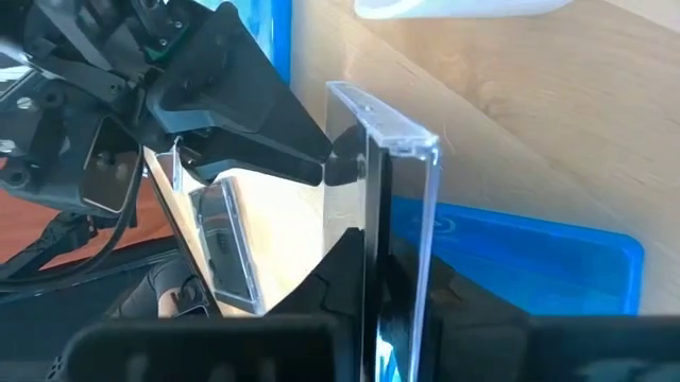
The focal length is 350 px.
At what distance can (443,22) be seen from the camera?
139mm

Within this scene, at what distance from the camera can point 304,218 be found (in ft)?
0.804

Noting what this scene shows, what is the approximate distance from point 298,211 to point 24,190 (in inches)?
5.85

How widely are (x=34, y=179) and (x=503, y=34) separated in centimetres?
19.8

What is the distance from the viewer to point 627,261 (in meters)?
0.107

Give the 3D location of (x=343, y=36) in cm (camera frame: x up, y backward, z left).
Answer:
(8.1, -18.1, -0.2)

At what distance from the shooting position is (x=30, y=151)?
0.141 metres

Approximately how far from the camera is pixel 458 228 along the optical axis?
14.5 cm

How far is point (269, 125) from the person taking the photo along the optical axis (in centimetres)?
15.5

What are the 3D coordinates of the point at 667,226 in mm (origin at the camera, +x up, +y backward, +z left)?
(-11, -100, -96)

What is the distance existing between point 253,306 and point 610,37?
1.108ft

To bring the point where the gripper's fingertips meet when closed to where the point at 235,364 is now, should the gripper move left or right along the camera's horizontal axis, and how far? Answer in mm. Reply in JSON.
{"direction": "left", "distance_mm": 21}

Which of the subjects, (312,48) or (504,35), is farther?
(312,48)

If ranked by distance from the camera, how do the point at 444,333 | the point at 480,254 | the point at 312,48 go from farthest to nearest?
the point at 312,48 → the point at 480,254 → the point at 444,333

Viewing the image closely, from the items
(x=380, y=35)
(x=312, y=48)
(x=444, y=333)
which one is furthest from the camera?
(x=312, y=48)

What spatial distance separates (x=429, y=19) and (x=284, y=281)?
223 millimetres

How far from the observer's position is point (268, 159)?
0.178m

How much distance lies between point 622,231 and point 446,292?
8.1 centimetres

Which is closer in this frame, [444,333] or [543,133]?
[444,333]

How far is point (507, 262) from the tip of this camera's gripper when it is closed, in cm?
6.1

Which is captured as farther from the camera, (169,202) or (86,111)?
(169,202)

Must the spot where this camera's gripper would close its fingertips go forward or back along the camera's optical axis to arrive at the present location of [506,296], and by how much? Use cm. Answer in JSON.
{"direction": "forward", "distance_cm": 2.5}

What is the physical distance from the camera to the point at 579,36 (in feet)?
0.350

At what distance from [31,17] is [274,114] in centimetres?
10.5

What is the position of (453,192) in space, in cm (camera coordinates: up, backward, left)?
(-0.1, -15.1, -5.0)

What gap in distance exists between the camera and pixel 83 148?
0.155 meters

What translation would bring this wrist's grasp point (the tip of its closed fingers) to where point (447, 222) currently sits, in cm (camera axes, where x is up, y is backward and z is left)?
(0.4, -4.0, -3.7)
